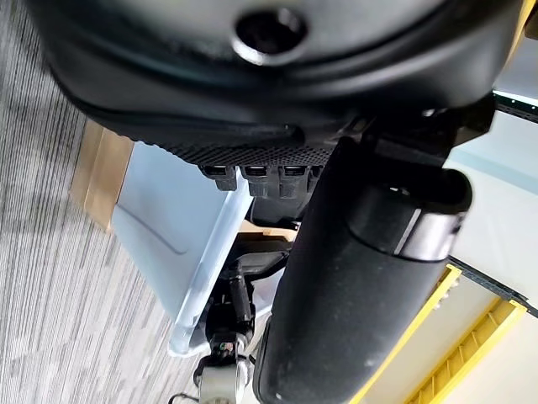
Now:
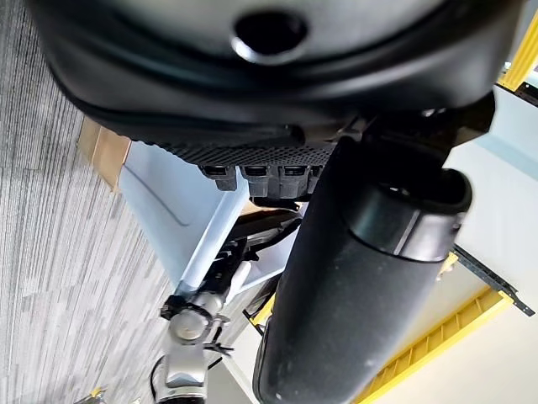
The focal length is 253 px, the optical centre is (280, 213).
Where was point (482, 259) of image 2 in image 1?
[487, 270]
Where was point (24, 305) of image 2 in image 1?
[13, 369]
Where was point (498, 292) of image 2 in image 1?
[509, 302]
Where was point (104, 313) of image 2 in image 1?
[99, 372]
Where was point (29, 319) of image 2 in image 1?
[18, 385]
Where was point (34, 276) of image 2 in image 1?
[24, 335]
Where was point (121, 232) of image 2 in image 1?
[115, 280]
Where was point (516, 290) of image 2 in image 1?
[526, 298]
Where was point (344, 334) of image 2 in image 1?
on the gripper
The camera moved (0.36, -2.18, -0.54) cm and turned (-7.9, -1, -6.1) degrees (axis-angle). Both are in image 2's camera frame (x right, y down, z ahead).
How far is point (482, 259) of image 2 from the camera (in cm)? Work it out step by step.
Match in image 1: (487, 270)
Lens distortion: small
With the camera's turn undone = (487, 270) rotated by (7.9, 1, 6.1) degrees = (483, 256)
Parallax in y = 256 - 259 = -3 px, too small to triangulate
Depth ≈ 177.8 cm
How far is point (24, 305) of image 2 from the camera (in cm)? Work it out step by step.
Match in image 1: (13, 369)
Lens distortion: too large to triangulate
Depth ≈ 76.3 cm
